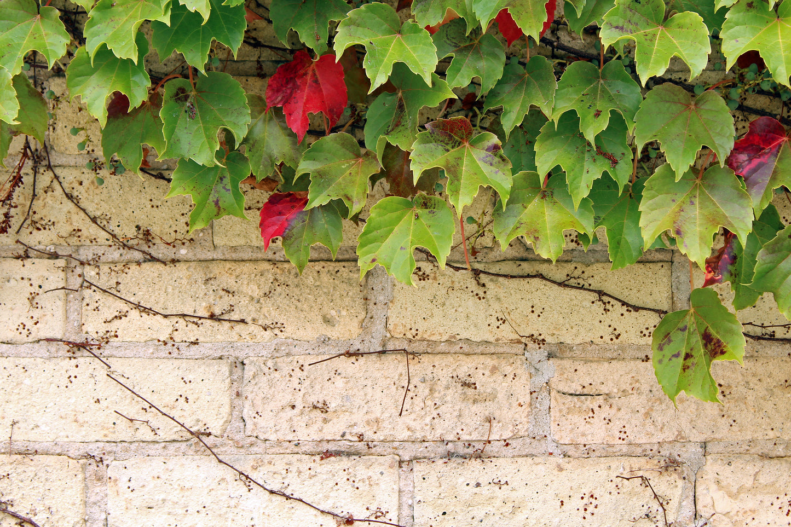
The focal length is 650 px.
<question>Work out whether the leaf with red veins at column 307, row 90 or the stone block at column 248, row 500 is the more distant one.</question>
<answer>The stone block is more distant.</answer>
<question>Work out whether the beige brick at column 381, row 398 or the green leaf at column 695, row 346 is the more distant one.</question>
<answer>The beige brick is more distant.</answer>
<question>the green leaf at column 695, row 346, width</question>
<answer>Looks like 85 millimeters.</answer>
